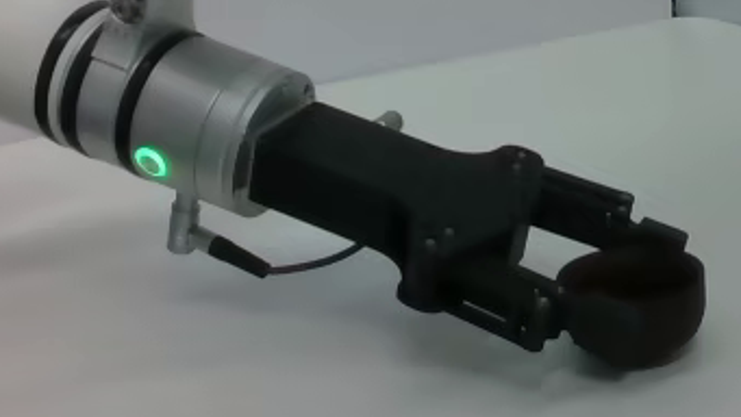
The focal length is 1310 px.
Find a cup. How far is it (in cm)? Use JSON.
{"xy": [642, 309], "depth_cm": 42.4}
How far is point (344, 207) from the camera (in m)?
0.453
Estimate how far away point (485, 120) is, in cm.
76.1
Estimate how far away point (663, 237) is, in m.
0.467
